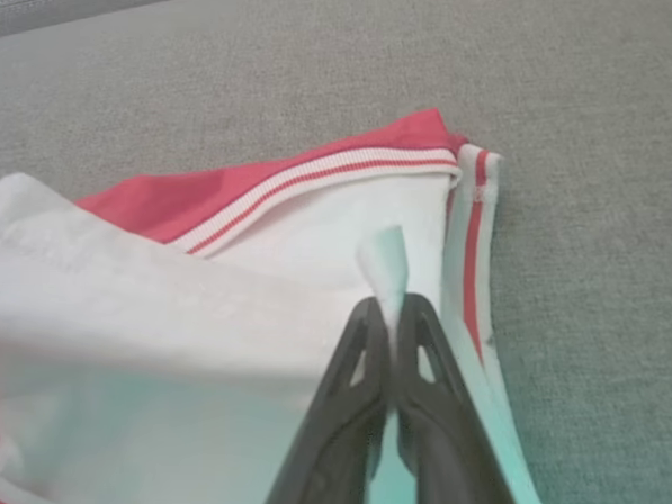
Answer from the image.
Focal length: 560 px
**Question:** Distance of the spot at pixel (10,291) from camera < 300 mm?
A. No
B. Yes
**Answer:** B. Yes

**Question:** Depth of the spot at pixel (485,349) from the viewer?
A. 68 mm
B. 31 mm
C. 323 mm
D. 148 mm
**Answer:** D. 148 mm

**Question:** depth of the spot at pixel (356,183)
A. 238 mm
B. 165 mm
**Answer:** B. 165 mm

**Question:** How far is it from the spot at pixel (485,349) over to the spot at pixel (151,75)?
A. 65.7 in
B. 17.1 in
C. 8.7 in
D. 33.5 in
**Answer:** C. 8.7 in

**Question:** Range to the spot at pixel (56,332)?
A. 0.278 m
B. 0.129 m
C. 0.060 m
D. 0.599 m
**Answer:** B. 0.129 m

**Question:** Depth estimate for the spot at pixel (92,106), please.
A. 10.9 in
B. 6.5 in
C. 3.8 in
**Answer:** A. 10.9 in

